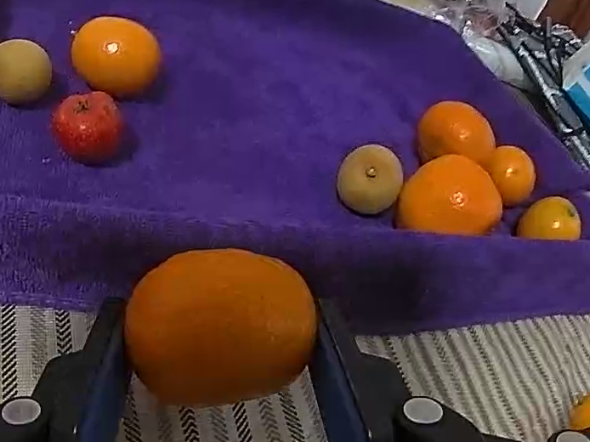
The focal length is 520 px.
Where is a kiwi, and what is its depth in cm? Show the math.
Position in the image: (370, 178)
Endpoints: (340, 165), (399, 194)
Size in pixels = √((399 - 340)² + (194 - 165)²) = 66 px
Real size ≈ 2.6 cm
Depth = focal length · real size / size in pixels = 520 · 2.6 / 66 = 20.5 cm
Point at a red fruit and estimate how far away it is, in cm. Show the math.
Position in the image: (87, 127)
Endpoints: (77, 94), (99, 163)
Size in pixels = √((99 - 77)² + (163 - 94)²) = 72 px
Real size ≈ 2.5 cm
Depth = focal length · real size / size in pixels = 520 · 2.5 / 72 = 18.1 cm
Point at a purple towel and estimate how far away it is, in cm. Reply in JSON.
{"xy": [229, 65], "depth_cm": 25.9}
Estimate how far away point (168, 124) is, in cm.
21.1
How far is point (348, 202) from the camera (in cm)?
20.5
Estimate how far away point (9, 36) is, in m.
0.218
